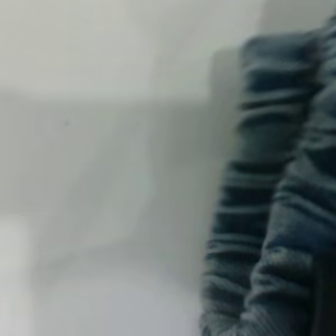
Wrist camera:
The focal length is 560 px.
[INFO] the surface at (186, 96) distance from the surface at (189, 74): 0.006 m
[INFO] distance from the surface at (94, 16) to the surface at (84, 322): 0.076 m
[INFO] the surface at (132, 304) observed depth: 0.136 m
[INFO] range the surface at (13, 136) to the surface at (151, 67): 0.038 m
[INFO] measured depth of the surface at (13, 136): 0.140 m
[INFO] depth to the surface at (84, 322): 0.133 m
[INFO] range to the surface at (186, 96): 0.147 m
